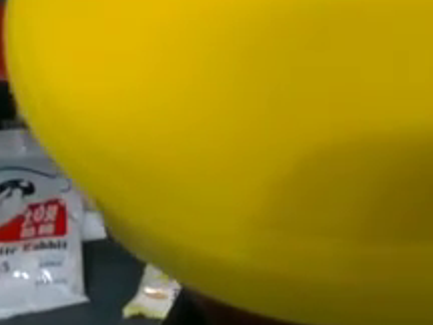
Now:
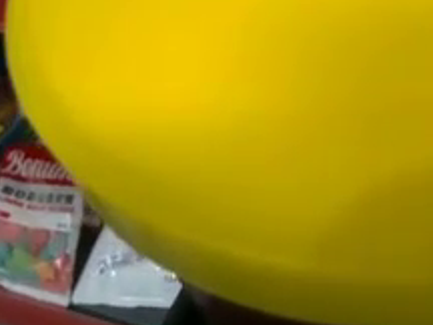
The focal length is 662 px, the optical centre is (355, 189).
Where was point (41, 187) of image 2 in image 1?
out of view
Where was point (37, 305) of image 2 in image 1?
out of view
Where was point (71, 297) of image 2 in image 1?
out of view
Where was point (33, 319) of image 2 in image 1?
out of view
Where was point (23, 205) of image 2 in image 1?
out of view
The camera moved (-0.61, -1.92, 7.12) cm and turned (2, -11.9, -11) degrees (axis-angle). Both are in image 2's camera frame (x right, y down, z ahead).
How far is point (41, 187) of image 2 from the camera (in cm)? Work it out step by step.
In image 1: out of view, so can't triangulate
Depth by eye ≈ 68.9 cm
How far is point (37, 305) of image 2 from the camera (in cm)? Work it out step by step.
In image 1: out of view, so can't triangulate
Depth by eye ≈ 65.6 cm
